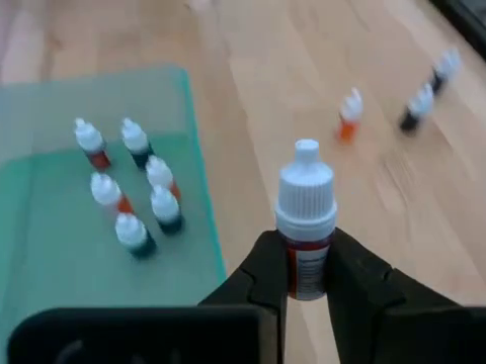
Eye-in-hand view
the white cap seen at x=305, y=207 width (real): 1.5 centimeters
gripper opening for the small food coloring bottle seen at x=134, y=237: 1.9 centimeters
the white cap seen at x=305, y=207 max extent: 2.8 centimeters
